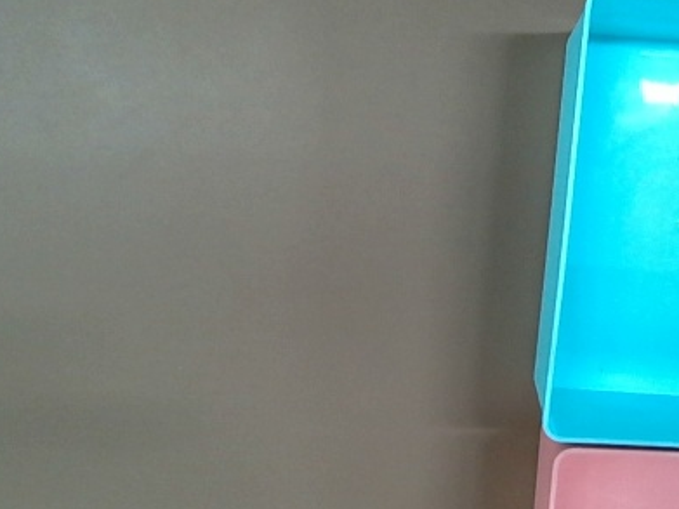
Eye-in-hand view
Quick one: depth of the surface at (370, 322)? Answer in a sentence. Looking through the camera, the surface at (370, 322) is about 22.9 in away.
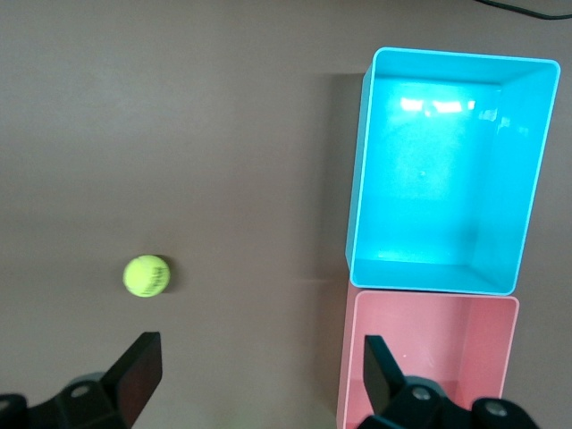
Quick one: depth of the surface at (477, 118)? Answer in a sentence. Looking through the camera, the surface at (477, 118) is about 21.4 in away.
